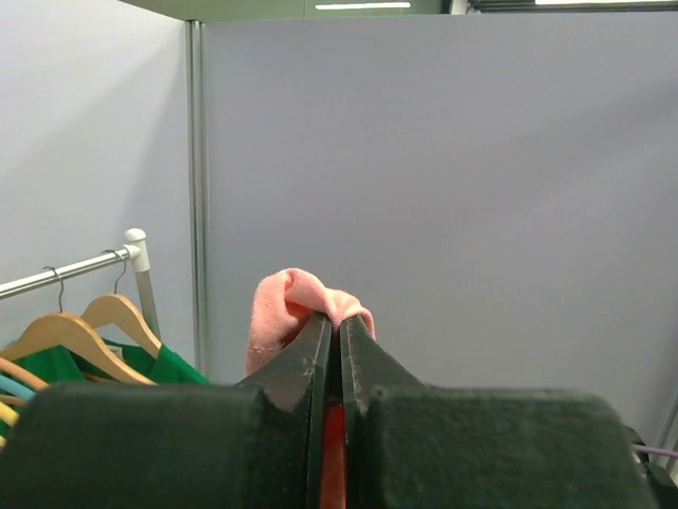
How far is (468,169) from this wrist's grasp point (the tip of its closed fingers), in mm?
661

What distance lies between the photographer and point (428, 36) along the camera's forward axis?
27.91 inches

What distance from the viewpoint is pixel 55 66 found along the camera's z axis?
65.3 cm

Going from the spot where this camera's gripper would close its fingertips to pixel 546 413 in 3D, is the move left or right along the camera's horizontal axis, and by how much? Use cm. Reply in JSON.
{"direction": "right", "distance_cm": 2.1}

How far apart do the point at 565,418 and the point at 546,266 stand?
778 mm

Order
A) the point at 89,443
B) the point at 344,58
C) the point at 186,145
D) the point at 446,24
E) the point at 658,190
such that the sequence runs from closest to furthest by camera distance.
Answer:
the point at 89,443 < the point at 658,190 < the point at 446,24 < the point at 344,58 < the point at 186,145

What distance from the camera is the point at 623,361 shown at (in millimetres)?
718

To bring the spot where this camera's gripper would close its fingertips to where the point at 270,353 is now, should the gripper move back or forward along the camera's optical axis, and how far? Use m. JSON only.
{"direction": "back", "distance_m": 0.027}

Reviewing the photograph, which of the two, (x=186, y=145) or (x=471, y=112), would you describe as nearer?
(x=471, y=112)

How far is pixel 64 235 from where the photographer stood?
2.368ft

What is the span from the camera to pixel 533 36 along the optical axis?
2.129 feet

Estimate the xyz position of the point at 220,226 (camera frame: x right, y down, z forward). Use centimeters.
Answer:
(-29.2, -8.2, 99.5)

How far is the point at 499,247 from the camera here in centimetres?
75.3

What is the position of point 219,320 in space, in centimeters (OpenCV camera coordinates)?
(-31.9, 15.8, 107.9)

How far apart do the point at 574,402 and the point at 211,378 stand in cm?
121.9

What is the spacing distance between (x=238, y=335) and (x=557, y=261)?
0.758 metres

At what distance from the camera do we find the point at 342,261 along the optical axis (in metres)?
0.888

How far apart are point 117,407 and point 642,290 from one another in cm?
83.1

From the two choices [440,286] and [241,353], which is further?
[241,353]

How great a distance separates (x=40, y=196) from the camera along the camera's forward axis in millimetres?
673

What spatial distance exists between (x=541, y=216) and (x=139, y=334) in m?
0.675

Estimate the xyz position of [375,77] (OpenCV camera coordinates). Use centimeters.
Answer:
(6.3, -33.9, 76.3)

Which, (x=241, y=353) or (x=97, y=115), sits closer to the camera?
(x=97, y=115)

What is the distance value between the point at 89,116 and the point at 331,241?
19.78 inches

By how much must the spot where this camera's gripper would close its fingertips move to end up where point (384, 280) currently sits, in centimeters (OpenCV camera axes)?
(9.2, 2.3, 71.2)

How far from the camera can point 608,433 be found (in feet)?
0.107

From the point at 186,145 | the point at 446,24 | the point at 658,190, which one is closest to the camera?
the point at 658,190
